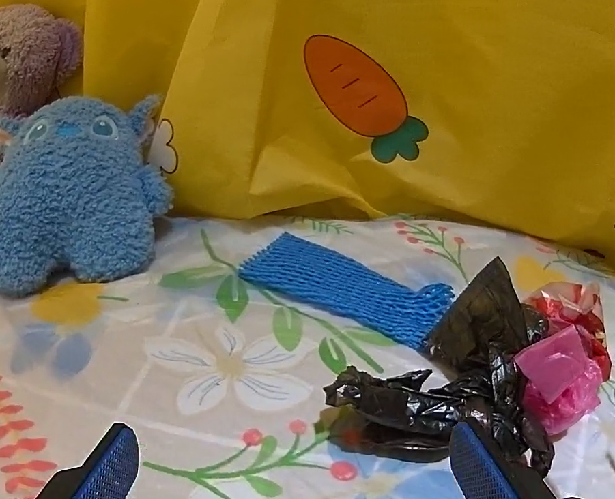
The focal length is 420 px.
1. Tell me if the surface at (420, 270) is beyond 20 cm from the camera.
Yes.
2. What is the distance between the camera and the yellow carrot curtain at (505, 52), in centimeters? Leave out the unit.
34.3
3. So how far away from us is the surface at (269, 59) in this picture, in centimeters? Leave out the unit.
32.2
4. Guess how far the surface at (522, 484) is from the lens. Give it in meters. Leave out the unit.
0.072
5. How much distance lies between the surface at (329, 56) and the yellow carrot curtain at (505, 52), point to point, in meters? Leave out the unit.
0.176
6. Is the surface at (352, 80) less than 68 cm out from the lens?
Yes.
